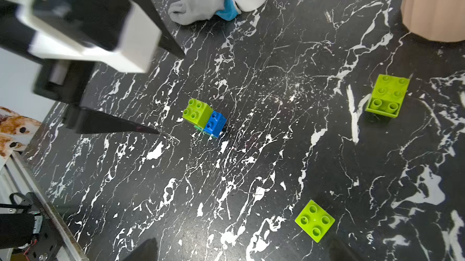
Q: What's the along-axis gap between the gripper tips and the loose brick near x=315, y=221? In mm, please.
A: 83 mm.
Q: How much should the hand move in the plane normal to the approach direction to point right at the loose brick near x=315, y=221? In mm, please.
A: Right: 81 mm, then down: 72 mm.
